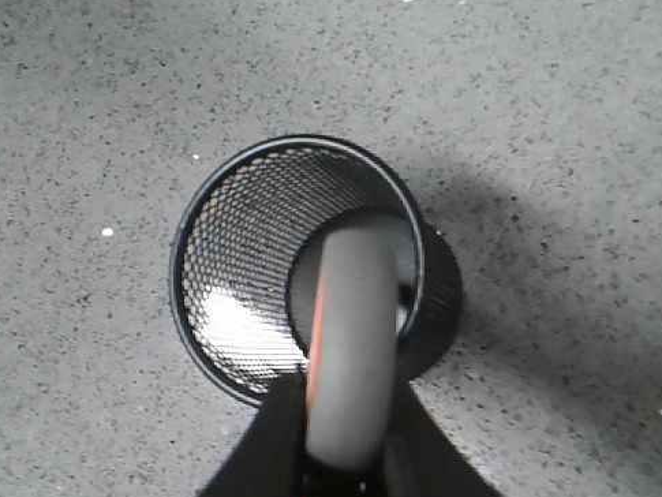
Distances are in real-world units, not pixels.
Operator: What's the straight distance from the spot at pixel (131,168) over to the spot at pixel (172,402)?
Robot: 0.124 meters
Operator: What's the straight distance from the spot at pixel (374,47) over to the spot at pixel (14,118)?
Robot: 0.212 meters
Operator: What's the straight distance from the spot at pixel (553,317) over to the spot at pixel (227,235)?
Robot: 0.139 meters
Operator: Compare the spot at pixel (131,168) with the spot at pixel (553,317): which one is closer to the camera?
Robot: the spot at pixel (553,317)
